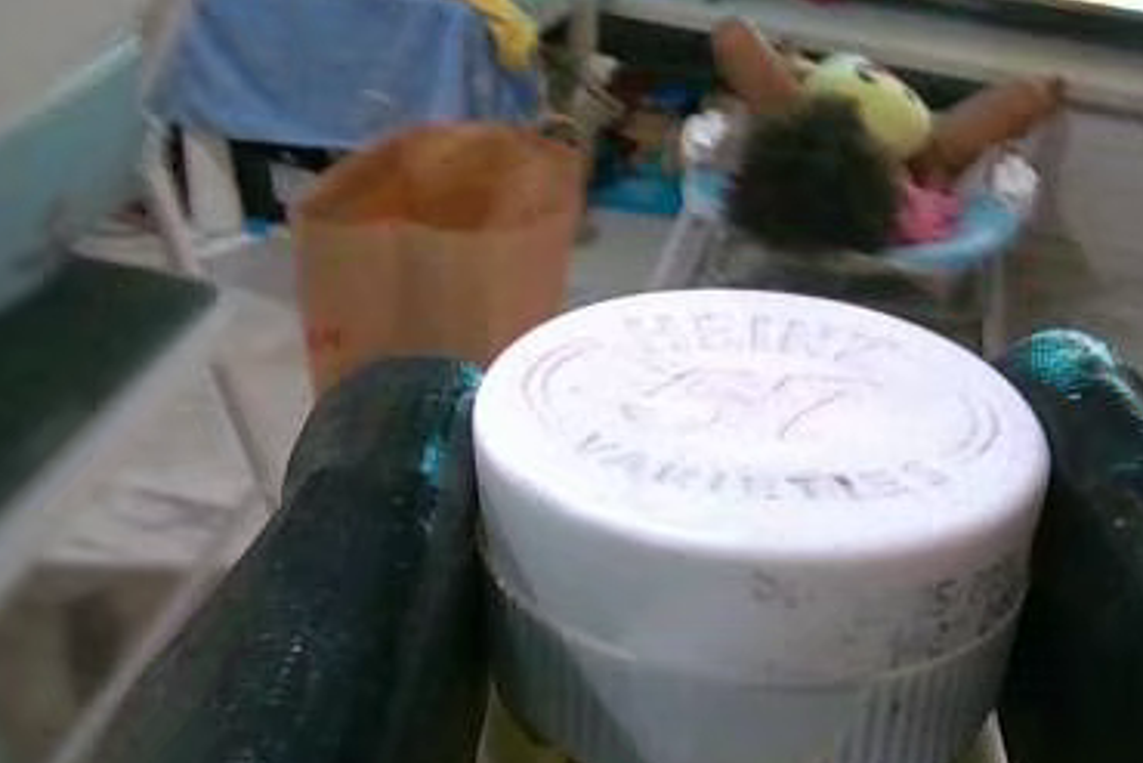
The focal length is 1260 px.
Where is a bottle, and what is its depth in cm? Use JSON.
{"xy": [764, 501], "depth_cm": 6.9}
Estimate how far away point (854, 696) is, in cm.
6.9
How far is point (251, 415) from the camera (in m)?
1.029
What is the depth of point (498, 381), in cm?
8.5
